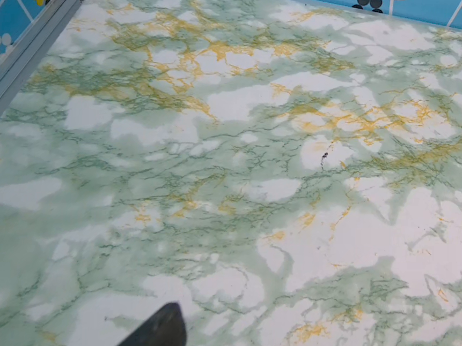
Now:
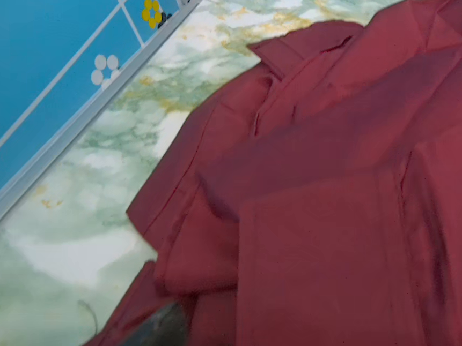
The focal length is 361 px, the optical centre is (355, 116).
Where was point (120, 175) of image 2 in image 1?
[41, 142]
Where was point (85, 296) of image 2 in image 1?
[32, 215]
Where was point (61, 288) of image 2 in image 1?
[14, 211]
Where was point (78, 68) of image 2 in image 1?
out of view
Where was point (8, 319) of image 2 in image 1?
out of view
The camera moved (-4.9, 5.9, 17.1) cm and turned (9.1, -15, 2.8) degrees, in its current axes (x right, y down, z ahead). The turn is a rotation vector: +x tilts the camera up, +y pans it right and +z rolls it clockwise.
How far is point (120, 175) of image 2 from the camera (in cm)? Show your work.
Match in image 1: (41, 142)
Lens distortion: small
With the camera's turn undone = (41, 142) rotated by (-9.1, 15, -2.8) degrees = (176, 203)
Disparity in x = 176 - 120 = 56 px
Pixels from centre = 176 - 355 = -179 px
Depth = (focal length · move right - pixels from centre · move ahead) / disparity = (361 · (-4.9) - (-179) · 17.1) / 56 = (-1768.9 - (-3060.9)) / 56 = 1292 / 56 = 23.1 cm
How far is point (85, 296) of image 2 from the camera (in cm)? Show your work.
Match in image 1: (32, 215)
Lens distortion: small, but non-square pixels can throw off triangulation
Estimated depth ≈ 17.8 cm
